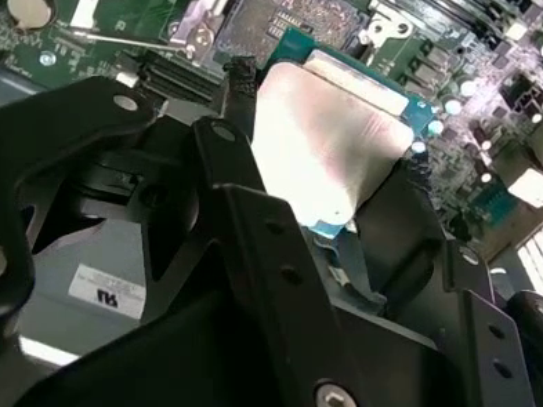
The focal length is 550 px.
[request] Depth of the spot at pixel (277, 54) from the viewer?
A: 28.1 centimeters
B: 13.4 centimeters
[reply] B
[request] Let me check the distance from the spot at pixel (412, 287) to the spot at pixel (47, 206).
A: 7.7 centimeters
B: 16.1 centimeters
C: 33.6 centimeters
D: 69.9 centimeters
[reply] A
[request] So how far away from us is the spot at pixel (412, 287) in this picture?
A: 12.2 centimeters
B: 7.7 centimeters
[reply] A
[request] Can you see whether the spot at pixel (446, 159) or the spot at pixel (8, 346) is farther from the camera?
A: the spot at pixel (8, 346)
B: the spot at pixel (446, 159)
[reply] B
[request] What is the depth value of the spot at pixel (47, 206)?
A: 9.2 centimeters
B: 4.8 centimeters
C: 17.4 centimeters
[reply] A
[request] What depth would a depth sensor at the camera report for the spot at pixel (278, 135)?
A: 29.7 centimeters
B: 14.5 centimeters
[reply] B
